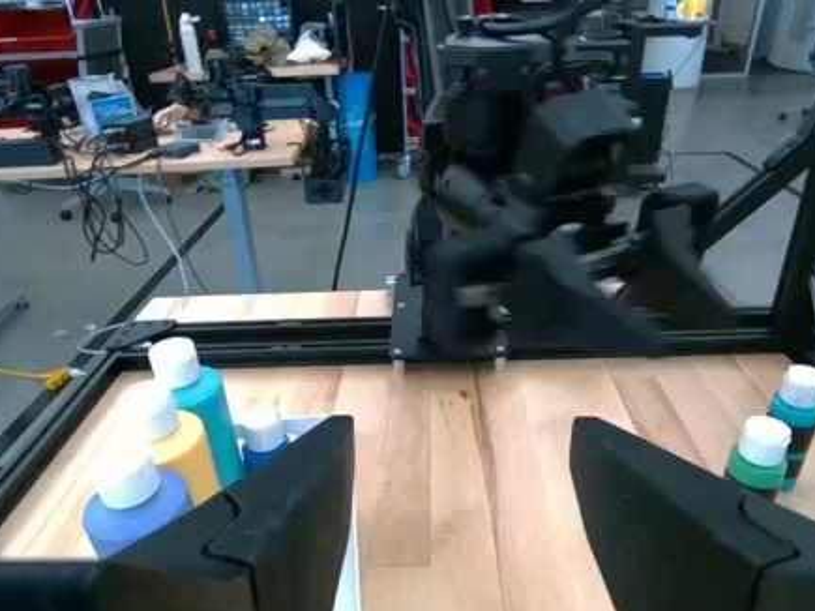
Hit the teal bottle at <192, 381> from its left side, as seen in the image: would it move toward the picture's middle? yes
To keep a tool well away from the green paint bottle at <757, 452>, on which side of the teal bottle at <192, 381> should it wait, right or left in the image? left
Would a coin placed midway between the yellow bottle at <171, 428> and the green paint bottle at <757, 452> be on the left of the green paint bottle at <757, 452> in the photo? yes
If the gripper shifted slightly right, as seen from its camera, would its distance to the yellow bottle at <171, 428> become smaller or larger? larger
